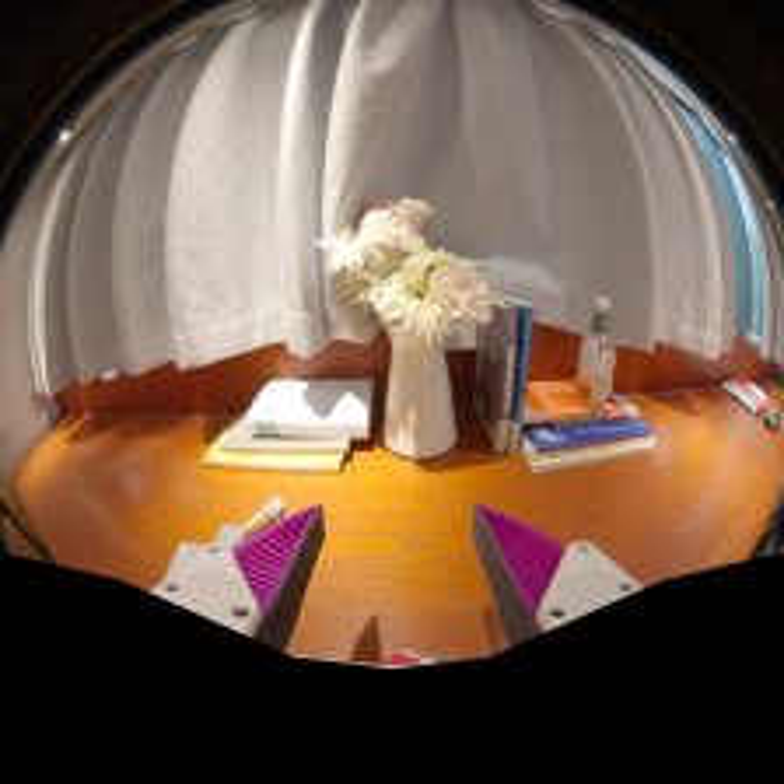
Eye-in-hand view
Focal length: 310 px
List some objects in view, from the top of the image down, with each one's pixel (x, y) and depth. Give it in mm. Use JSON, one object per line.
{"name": "white flower", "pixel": [376, 225], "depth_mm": 364}
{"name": "white flower", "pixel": [344, 253], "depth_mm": 360}
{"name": "white flower", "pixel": [393, 302], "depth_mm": 341}
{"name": "book", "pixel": [526, 313], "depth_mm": 386}
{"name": "book", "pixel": [498, 337], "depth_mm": 433}
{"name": "clear glass bottle", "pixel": [596, 369], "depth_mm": 454}
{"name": "white vase", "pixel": [418, 390], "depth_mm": 462}
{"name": "book", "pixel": [558, 404], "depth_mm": 508}
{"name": "book", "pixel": [320, 407], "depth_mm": 528}
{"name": "book", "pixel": [239, 435], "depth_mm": 532}
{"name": "book", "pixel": [544, 439], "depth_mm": 459}
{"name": "book", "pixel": [610, 449], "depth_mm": 422}
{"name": "book", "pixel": [218, 456], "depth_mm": 488}

